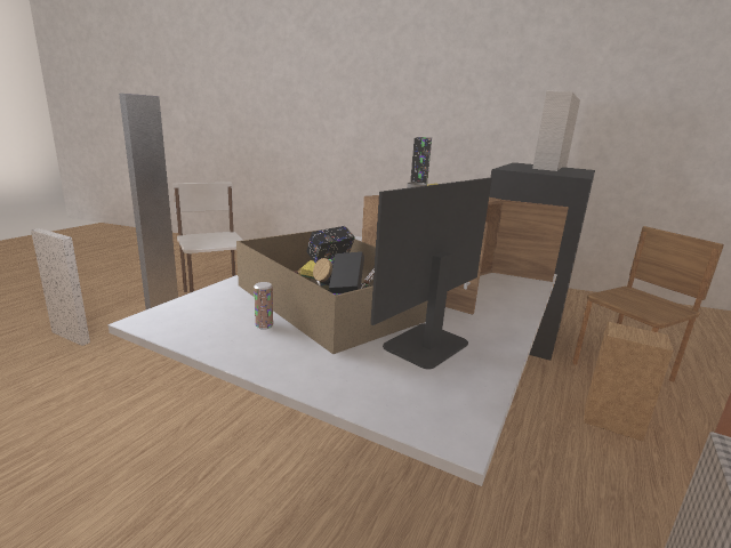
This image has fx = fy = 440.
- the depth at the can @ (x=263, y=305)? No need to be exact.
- 1.3 metres
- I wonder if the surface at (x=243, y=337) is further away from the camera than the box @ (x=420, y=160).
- no
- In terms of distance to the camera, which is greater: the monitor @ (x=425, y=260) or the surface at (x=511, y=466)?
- the surface at (x=511, y=466)
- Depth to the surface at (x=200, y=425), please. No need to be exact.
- 2.0 metres
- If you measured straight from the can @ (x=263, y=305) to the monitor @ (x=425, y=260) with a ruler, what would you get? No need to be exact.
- 0.5 metres
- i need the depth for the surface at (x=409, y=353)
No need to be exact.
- 1.2 metres
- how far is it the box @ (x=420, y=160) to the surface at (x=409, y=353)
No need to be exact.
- 0.7 metres
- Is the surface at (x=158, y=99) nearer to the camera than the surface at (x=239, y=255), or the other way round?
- the surface at (x=239, y=255)
